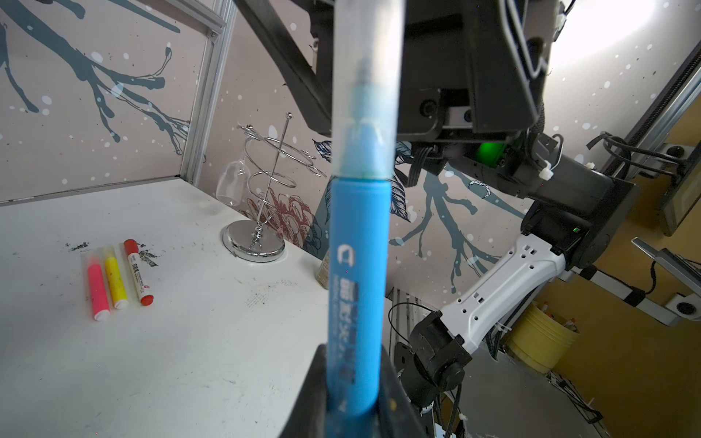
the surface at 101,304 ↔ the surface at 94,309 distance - 8 mm.
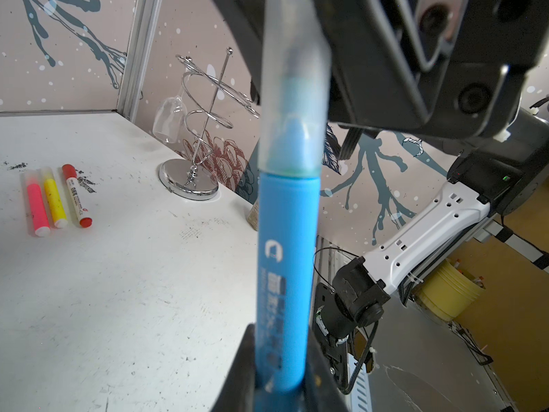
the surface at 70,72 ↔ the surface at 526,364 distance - 1390 mm.
